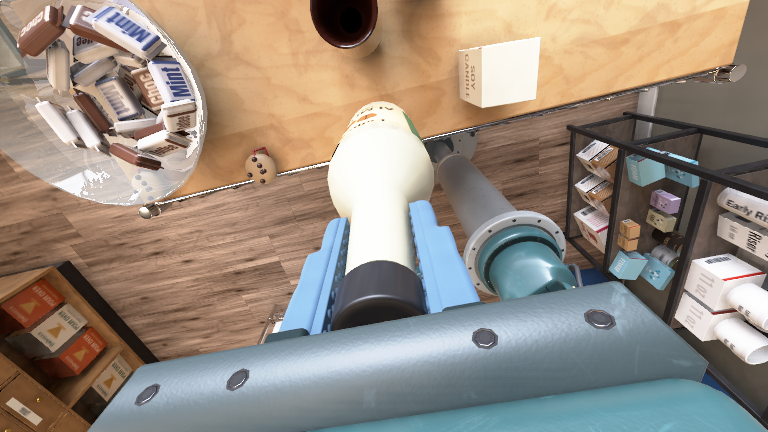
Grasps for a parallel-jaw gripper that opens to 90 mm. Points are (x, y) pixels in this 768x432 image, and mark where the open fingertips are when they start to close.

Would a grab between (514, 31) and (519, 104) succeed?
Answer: Yes

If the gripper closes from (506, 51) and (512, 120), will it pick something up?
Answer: No

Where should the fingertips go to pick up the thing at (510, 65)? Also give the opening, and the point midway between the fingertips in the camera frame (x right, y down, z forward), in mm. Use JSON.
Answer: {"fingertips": [[498, 113], [499, 28]], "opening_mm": 89, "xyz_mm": [132, -163, 338]}

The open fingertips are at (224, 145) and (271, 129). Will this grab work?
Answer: No

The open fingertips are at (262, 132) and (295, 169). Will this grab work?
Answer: No

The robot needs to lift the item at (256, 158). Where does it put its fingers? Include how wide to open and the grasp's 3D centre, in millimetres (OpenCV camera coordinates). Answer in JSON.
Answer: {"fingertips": [[244, 148], [279, 183]], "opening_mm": 70, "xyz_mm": [-185, -76, 451]}

